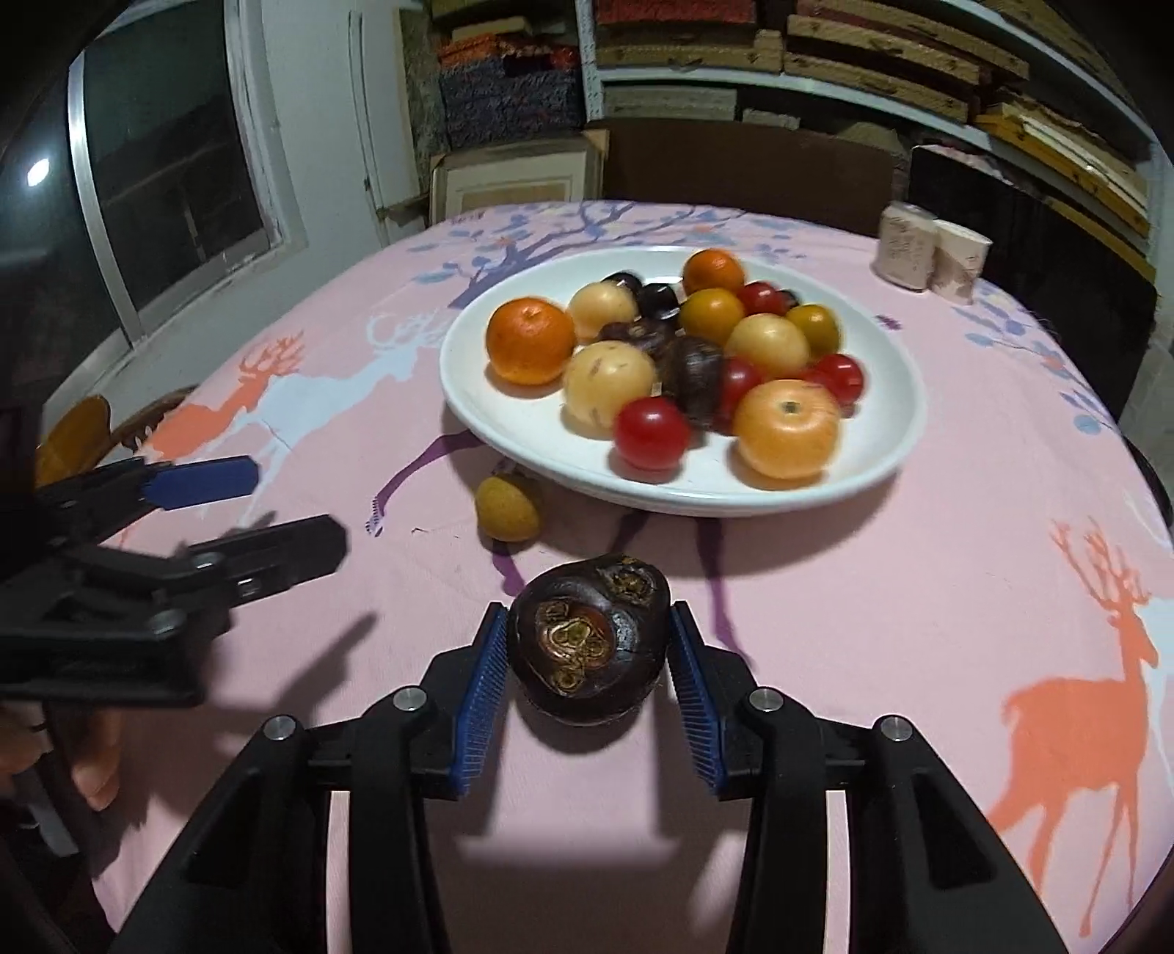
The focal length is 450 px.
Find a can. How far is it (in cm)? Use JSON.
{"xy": [905, 243], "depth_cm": 32.1}
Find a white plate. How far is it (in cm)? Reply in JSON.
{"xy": [891, 366], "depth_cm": 20.4}
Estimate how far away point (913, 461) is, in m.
0.191
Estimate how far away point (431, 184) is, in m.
1.256
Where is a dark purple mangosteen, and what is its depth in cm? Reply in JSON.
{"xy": [591, 638], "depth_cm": 10.8}
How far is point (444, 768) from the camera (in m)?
0.061
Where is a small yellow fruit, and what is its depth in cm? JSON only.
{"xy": [507, 505], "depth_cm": 16.5}
